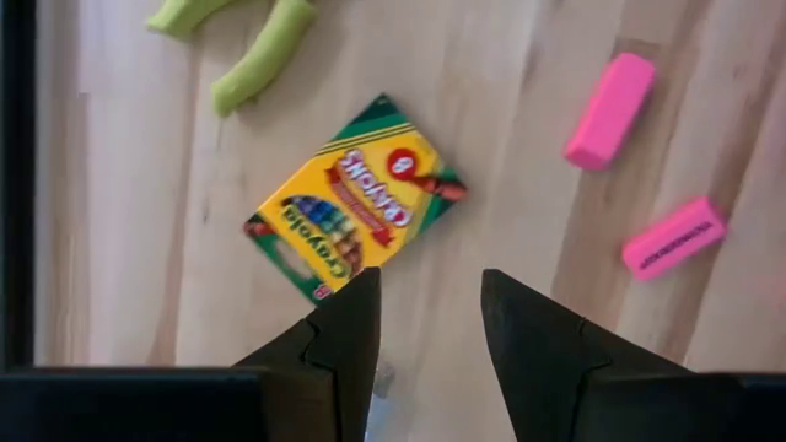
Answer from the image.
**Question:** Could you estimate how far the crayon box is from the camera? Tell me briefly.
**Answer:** Seen from the camera, the crayon box lies at a depth of 8.8in.

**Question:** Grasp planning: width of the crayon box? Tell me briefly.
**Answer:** Measured across, the crayon box comes to 2.8in.

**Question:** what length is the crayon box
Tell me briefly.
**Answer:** Tip to tip, the crayon box measures about 4.4in.

